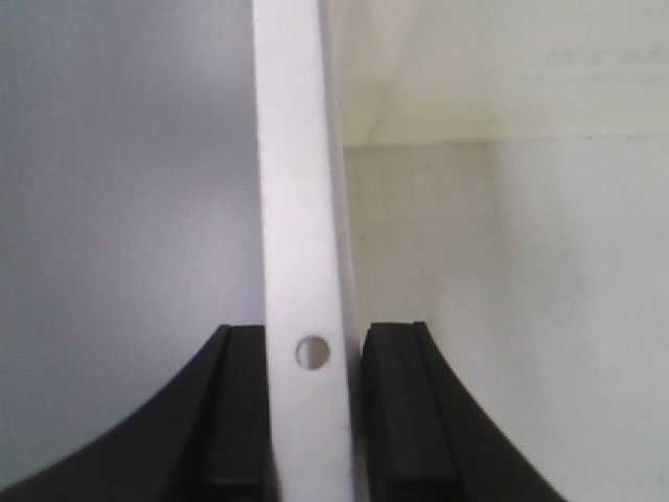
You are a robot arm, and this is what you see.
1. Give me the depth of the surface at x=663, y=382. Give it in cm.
29.2 centimetres.
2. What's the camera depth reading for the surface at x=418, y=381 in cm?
9.1 centimetres.
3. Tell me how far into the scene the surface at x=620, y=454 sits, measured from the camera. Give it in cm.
28.3 centimetres.
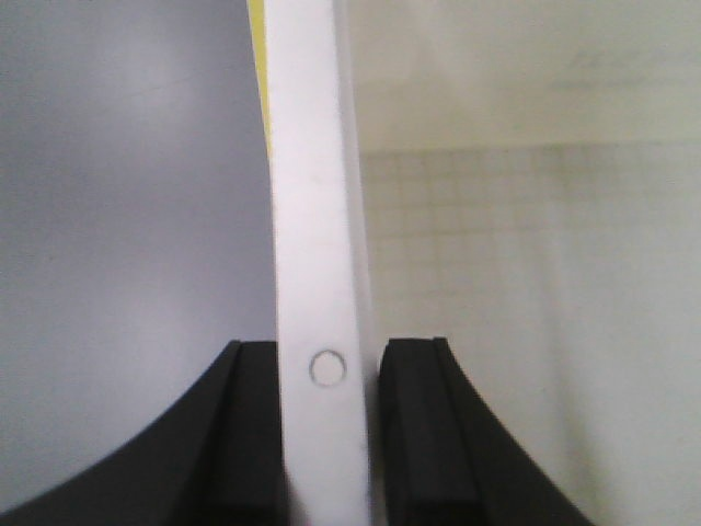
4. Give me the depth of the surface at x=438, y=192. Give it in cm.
33.2 centimetres.
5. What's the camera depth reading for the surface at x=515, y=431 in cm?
29.4 centimetres.
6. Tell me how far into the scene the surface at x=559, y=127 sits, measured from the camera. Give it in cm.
32.1 centimetres.
